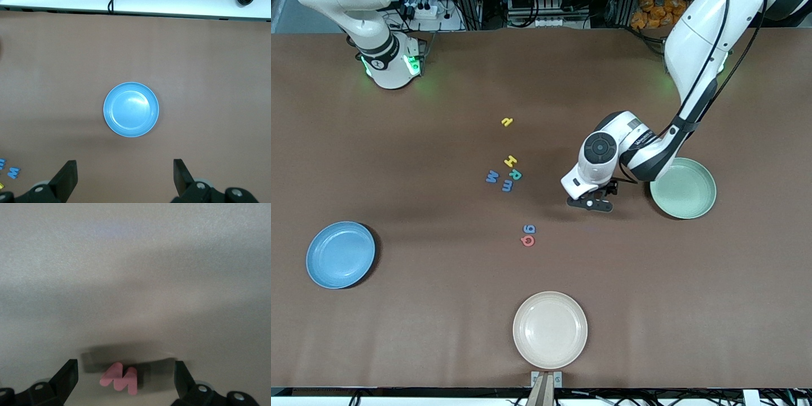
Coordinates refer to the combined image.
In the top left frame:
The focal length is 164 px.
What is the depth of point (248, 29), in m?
0.61
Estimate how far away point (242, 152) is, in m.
0.61
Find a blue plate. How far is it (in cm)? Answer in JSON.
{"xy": [130, 109], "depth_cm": 60.2}
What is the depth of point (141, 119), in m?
0.60
